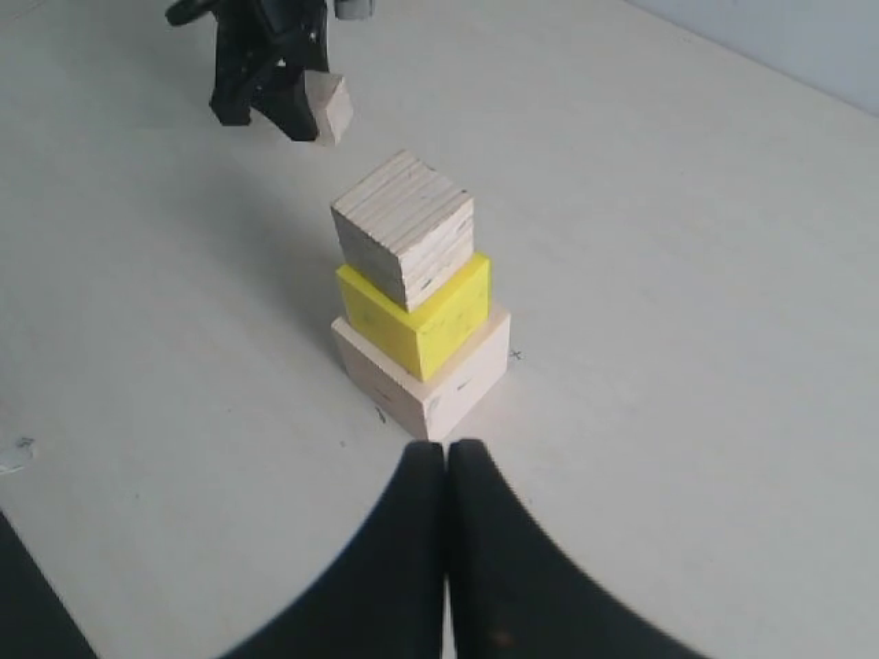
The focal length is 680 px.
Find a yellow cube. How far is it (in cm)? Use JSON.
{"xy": [429, 326], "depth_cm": 35.4}
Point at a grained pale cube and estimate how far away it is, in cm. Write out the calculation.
Position in the image: (401, 227)
Edges: (361, 181), (453, 273)
Apparent size = √((453 - 361)² + (273 - 181)²) = 130 px
Actual size ≈ 6.7 cm
Depth = focal length × actual size / apparent size = 680 × 6.7 / 130 = 35.0 cm
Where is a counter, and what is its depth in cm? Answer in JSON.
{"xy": [659, 275], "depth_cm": 52.5}
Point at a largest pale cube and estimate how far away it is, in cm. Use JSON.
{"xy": [474, 380], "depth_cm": 44.2}
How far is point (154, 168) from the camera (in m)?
0.619
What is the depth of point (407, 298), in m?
0.337
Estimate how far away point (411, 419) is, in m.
0.437
